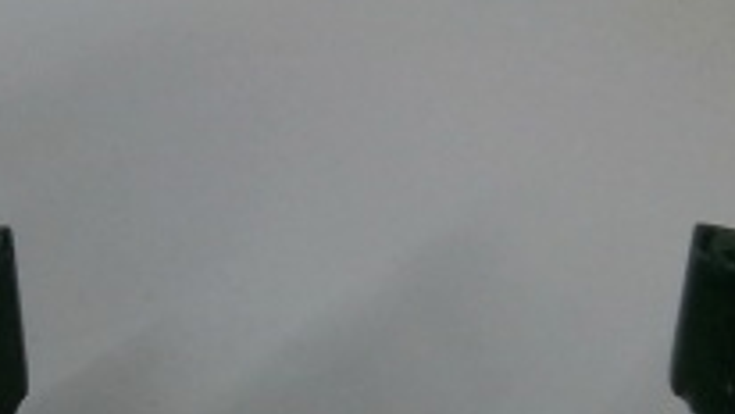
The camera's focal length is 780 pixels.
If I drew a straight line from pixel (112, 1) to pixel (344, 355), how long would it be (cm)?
9.3 centimeters.
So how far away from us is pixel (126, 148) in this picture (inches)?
5.7 inches.
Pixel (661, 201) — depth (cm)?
16.7 centimeters.
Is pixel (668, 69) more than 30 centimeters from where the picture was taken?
No.
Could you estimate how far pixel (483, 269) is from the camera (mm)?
148 millimeters.
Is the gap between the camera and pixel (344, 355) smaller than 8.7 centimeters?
No.
